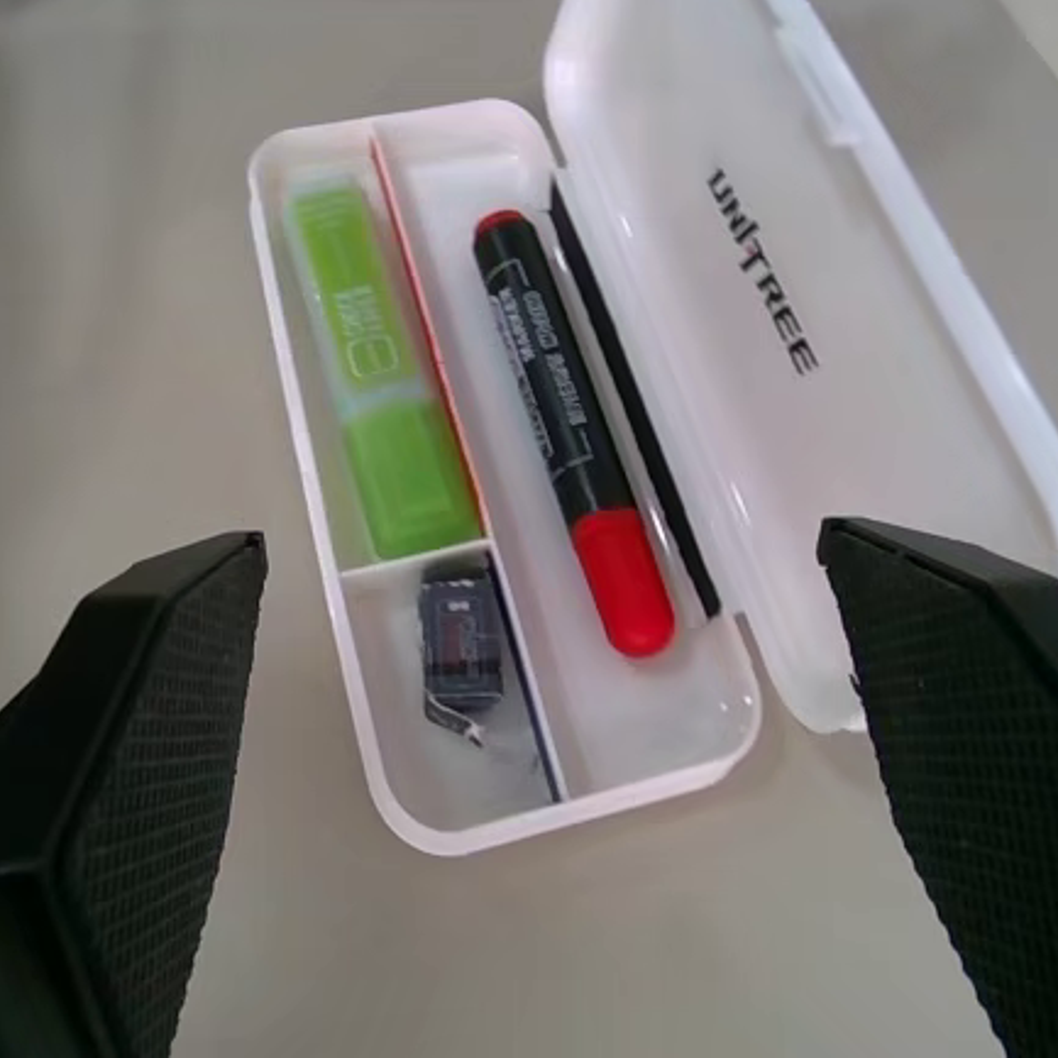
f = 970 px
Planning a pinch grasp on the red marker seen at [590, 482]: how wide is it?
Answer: 17 mm.
